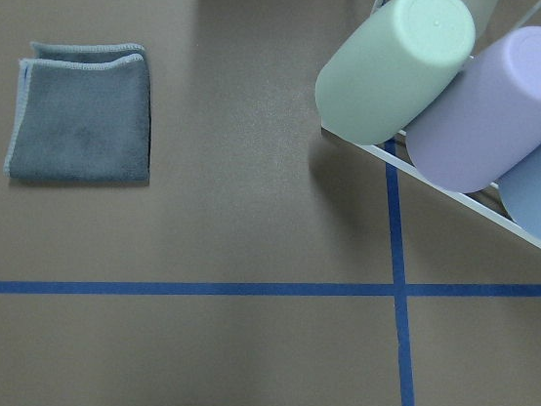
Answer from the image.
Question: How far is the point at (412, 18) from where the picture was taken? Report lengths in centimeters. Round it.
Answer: 26 centimeters

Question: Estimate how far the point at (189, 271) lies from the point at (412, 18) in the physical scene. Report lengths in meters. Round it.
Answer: 0.25 meters

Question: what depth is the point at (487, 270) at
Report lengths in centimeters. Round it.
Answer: 38 centimeters

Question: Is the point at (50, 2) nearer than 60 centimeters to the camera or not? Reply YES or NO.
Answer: YES

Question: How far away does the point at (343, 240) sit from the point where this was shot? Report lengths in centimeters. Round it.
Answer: 39 centimeters

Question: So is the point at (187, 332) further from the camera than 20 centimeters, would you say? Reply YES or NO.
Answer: YES

